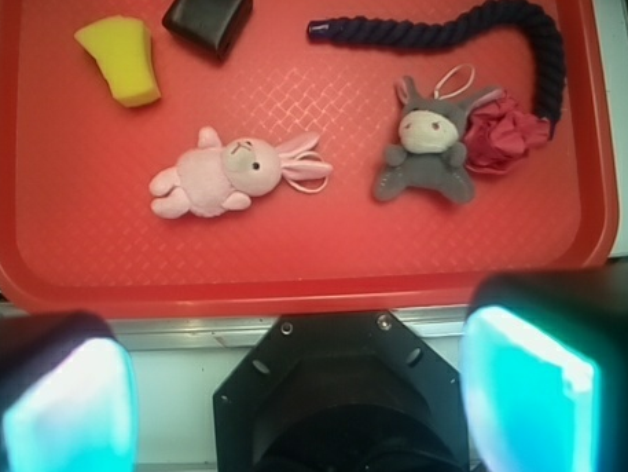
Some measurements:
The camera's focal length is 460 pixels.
What distance is the black box at (x=206, y=10) from the camera at (mm)?
281 millimeters.

Does the yellow sponge at (x=121, y=61) fit in 20 millimeters of space side to side?
No.

What does the yellow sponge at (x=121, y=61) measure lengthwise (mm)?
60 millimeters.

Where along the depth axis is the pink plush at (x=223, y=175), counting from the camera (mm)?
263 millimeters.

Tell me the distance from the viewpoint to the red tray at (x=300, y=282). In mm, please.
286 millimeters.

